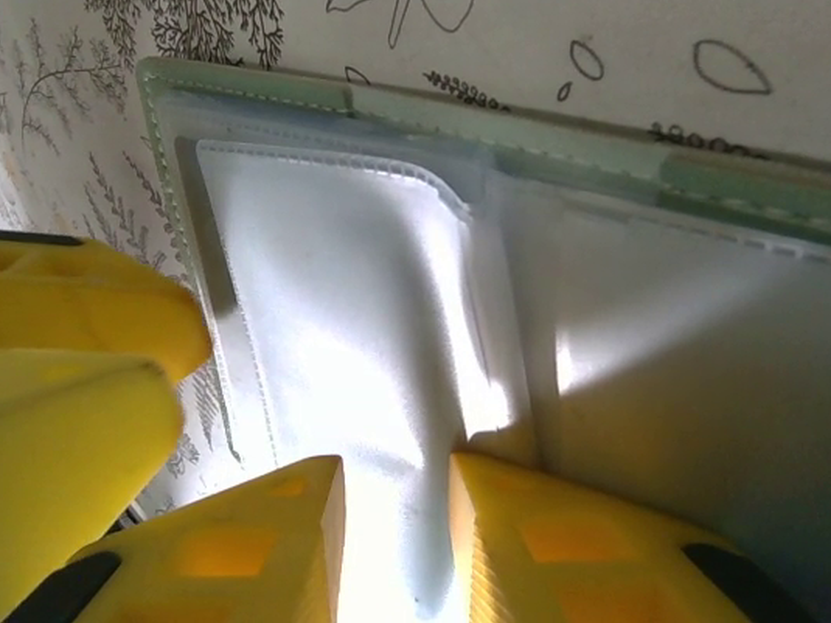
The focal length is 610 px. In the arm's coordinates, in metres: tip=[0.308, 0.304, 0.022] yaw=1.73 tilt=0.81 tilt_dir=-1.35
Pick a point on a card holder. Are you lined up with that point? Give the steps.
Card holder: at (637, 283)
Spot straight below the gripper: (420, 466)
Gap right in the picture: about 0.026 m
Gap up in the picture: about 0.043 m
Picture right, in the arm's axes = (cos(yaw), sin(yaw)) = (cos(1.73), sin(1.73)) = (-0.159, 0.987)
Picture up, in the arm's axes = (-sin(yaw), cos(yaw)) = (-0.987, -0.159)
Move = gap right * picture right + gap up * picture up = 0.026 * (-0.159, 0.987) + 0.043 * (-0.987, -0.159) = (-0.047, 0.019) m
Target = tip + move = (0.308, 0.304) + (-0.047, 0.019) = (0.261, 0.323) m
Distance to move = sqrt((-0.047)^2 + 0.019^2) = 0.051 m
Lined up (within 0.02 m)? 0.051 >= 0.02, so no
